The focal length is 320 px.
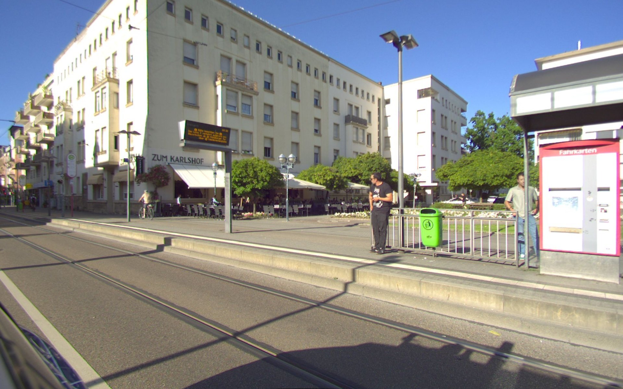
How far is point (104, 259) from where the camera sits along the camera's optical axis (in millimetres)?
8040

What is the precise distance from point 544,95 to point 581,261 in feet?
7.63

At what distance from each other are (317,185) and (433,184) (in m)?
23.5

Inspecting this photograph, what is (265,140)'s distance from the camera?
32893mm

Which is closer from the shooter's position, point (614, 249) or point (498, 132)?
point (614, 249)

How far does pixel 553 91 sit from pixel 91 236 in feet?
48.6

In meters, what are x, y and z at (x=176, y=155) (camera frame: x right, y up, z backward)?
(-10.26, 2.88, -25.44)

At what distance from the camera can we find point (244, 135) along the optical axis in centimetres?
2972

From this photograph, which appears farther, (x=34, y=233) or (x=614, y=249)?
(x=34, y=233)

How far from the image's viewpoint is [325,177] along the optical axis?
94.2ft

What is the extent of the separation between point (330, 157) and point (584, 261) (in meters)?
36.5

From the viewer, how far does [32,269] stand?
6.77m

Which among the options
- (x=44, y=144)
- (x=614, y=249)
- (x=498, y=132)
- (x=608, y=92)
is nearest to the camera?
(x=608, y=92)

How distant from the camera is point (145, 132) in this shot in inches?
940

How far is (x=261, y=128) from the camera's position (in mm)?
32100

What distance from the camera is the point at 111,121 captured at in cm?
2697

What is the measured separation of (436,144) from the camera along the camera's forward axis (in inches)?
1900

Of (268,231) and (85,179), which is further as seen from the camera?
(85,179)

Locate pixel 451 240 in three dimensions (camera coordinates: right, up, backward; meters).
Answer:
(2.75, -0.87, -6.14)

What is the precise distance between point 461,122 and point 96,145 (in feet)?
182

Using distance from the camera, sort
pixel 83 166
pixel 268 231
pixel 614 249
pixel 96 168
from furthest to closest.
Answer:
pixel 83 166 > pixel 96 168 > pixel 268 231 > pixel 614 249

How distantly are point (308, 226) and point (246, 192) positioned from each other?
8.25 metres

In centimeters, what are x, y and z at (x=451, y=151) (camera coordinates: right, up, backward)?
(2435, 691, -5435)
